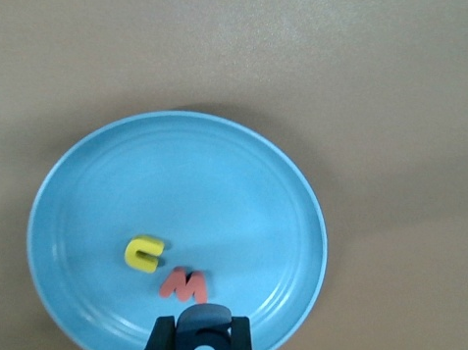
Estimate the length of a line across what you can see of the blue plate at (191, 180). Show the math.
True size ≈ 19.2 cm
Opposite edges: (28, 242), (324, 226)
Size in pixels = √((324 - 28)² + (242 - 226)²) = 296 px
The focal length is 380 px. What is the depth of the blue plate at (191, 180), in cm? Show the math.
Distance = focal length × true size / size in pixels = 380 × 19.2 / 296 = 24.6 cm
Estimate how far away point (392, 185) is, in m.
0.265
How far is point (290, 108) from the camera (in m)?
0.247
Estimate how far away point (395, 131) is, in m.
0.254
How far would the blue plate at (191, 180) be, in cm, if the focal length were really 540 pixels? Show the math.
Distance = focal length × true size / size in pixels = 540 × 19.2 / 296 = 35.0 cm
